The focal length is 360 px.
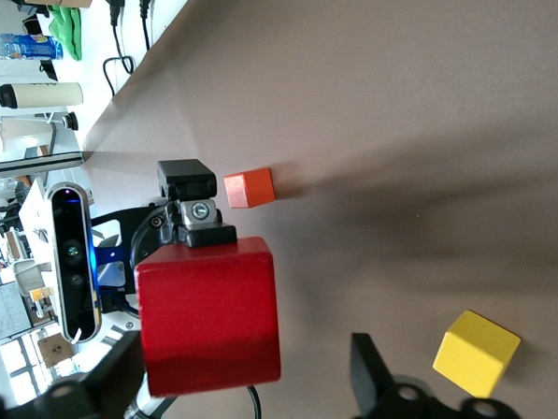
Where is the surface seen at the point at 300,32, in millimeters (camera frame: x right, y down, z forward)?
(25, -207, 422)

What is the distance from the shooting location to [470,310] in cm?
35.2

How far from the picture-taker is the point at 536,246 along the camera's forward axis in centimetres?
29.8

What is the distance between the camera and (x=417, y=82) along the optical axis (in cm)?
33.7

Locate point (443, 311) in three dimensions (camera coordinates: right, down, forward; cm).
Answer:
(17.1, 10.6, 37.5)

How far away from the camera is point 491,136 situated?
30.2 centimetres

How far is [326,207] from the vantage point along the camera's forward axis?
45.9 centimetres

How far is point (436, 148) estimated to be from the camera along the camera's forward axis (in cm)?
33.9

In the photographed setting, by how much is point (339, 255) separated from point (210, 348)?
336 millimetres

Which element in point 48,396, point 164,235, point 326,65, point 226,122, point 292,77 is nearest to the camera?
point 48,396

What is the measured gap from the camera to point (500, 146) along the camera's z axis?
299mm

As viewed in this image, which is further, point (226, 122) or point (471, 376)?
point (226, 122)

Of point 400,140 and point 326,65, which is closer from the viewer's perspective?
point 400,140

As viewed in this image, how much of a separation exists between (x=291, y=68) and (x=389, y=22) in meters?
0.137

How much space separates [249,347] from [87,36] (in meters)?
1.049

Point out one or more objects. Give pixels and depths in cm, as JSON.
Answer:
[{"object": "yellow cube", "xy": [476, 353], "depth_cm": 30.9}, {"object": "block", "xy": [207, 312], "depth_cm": 14.2}, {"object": "orange cube", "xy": [249, 187], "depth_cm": 50.0}]

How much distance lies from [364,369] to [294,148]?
377mm

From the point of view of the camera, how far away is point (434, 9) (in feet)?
1.020
